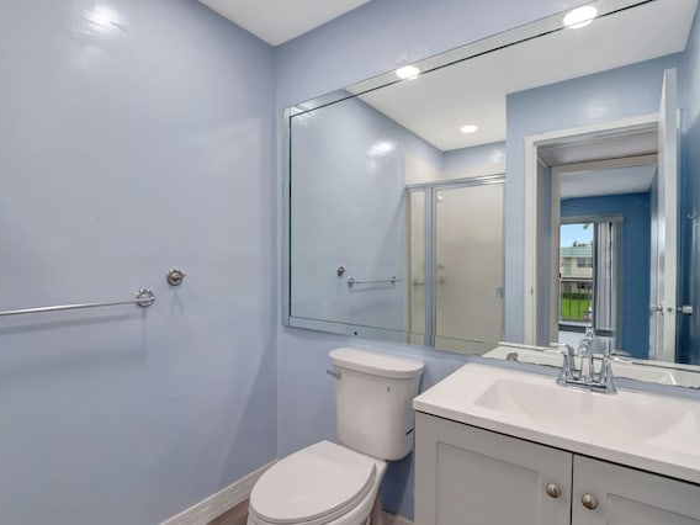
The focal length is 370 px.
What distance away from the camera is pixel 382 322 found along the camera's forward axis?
1.82 m

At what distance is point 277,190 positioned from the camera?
2.05m

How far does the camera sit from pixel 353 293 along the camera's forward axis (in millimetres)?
1993

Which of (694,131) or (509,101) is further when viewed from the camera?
(509,101)

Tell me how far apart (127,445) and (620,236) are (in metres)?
1.95

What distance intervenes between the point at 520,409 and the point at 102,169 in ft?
5.59

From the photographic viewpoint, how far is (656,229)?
3.85 ft

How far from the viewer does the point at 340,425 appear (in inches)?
64.5

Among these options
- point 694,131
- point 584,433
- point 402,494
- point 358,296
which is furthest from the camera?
point 358,296

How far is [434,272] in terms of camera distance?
5.53ft

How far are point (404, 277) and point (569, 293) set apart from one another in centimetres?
71

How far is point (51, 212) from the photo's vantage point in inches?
49.1

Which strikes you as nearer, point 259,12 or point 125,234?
point 125,234

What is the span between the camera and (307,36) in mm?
1915

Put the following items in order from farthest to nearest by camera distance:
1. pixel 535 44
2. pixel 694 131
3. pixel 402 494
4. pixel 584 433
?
pixel 402 494, pixel 535 44, pixel 694 131, pixel 584 433

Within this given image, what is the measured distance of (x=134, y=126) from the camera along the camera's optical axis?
4.77ft

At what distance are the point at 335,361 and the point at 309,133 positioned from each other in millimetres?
1210

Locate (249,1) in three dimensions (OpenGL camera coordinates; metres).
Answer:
(-0.45, 1.17, -1.66)

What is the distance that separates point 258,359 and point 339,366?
555mm

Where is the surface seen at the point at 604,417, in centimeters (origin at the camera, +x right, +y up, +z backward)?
(75, -46, -111)

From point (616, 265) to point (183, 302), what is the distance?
168 cm

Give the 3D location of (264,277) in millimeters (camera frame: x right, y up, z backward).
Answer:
(-462, -83, -1993)

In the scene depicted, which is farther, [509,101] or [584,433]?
[509,101]
